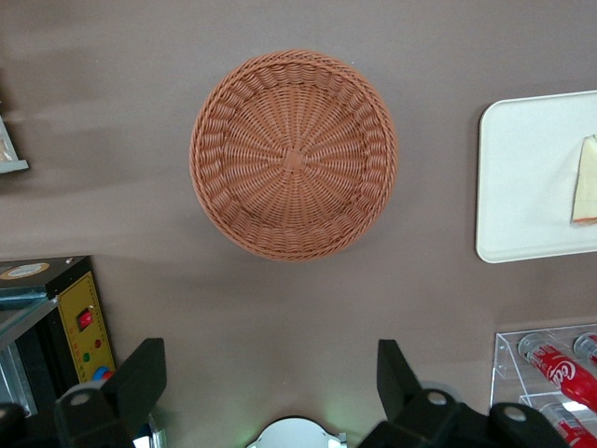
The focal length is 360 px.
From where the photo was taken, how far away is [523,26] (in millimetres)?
526

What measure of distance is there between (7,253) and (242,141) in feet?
1.388

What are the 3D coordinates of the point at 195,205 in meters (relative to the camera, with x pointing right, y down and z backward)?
(-0.168, -0.037, -0.574)

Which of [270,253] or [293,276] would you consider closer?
[270,253]

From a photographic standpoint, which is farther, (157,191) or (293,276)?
(293,276)

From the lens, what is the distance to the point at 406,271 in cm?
62.3

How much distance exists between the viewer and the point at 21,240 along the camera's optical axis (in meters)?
0.576

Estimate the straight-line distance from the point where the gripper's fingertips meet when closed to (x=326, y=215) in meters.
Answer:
0.421

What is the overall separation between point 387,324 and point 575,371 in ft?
0.953

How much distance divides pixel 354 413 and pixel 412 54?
0.642m

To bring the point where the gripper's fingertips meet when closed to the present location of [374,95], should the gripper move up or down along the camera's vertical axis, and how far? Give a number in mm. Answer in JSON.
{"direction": "up", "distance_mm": 232}

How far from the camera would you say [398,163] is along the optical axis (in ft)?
1.875

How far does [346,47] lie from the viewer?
0.522 m

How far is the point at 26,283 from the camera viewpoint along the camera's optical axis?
1.590 ft

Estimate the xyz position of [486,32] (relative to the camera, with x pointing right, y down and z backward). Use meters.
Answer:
(0.271, -0.287, -0.525)

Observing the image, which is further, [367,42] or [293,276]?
[293,276]

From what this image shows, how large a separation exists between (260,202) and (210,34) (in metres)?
0.249

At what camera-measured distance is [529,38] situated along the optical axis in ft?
1.740

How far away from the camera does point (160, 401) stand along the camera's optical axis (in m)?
0.671

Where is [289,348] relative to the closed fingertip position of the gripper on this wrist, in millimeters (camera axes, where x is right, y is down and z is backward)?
(-9, 164, -490)

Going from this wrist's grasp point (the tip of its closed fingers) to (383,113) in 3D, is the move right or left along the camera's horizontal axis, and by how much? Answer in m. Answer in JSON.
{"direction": "right", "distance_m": 0.125}

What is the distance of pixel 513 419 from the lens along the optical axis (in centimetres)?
9.3

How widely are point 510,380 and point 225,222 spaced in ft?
2.030

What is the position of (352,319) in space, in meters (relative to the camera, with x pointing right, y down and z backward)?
(0.091, 0.162, -0.644)

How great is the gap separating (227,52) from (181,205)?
23.9cm
